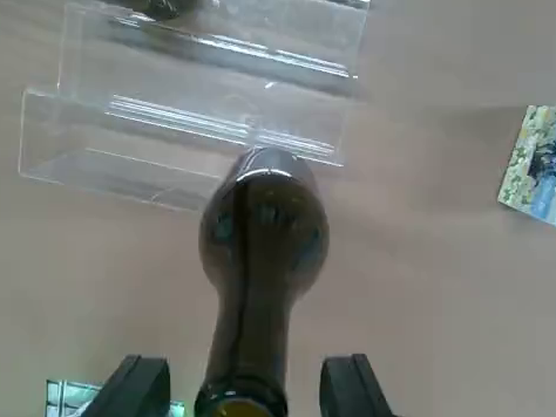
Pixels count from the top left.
| camera-to-surface at (29, 330) distance | 616 mm |
| camera-to-surface at (515, 320) distance | 610 mm |
| depth of the surface at (460, 346) | 621 mm |
